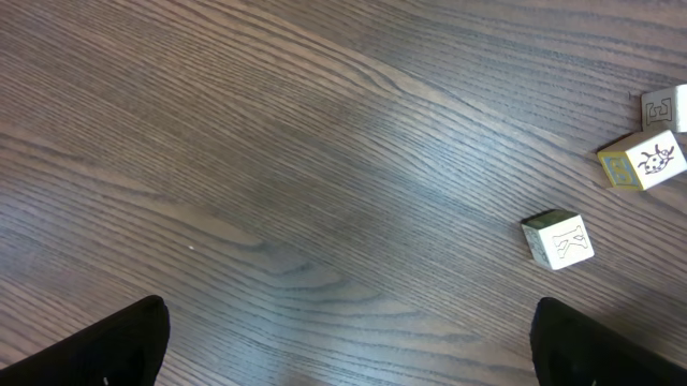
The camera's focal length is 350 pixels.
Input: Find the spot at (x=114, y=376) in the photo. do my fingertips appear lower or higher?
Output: The fingertips are higher in the photo.
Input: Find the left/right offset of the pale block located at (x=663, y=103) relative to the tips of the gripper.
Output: Just about 21.4 cm right.
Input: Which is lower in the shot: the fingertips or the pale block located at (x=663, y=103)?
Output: In the shot, the fingertips appear lower than the pale block located at (x=663, y=103).
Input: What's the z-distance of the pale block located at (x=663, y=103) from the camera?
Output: I'd say 23.1 cm.
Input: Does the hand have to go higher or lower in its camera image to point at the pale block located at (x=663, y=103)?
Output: Up, toward the pale block located at (x=663, y=103).
